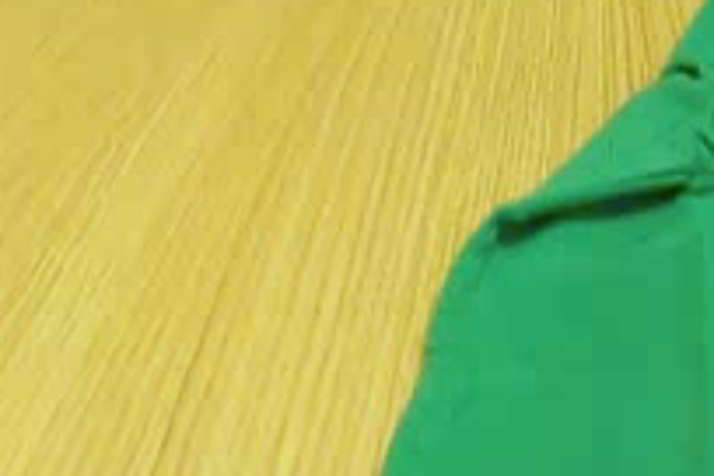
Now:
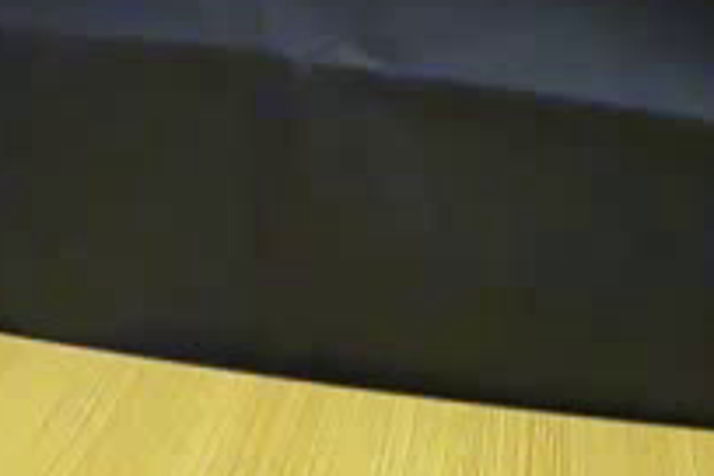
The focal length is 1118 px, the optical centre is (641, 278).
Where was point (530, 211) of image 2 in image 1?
out of view
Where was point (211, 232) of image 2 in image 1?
out of view
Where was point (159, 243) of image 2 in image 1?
out of view
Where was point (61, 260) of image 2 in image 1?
out of view
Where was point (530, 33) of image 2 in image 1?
out of view
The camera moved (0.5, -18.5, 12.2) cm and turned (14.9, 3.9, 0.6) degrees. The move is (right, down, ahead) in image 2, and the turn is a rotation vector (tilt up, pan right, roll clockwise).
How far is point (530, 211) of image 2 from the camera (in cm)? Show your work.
In image 1: out of view, so can't triangulate
Estimated depth ≈ 50.0 cm
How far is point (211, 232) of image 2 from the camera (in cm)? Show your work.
In image 1: out of view, so can't triangulate
Estimated depth ≈ 49.4 cm
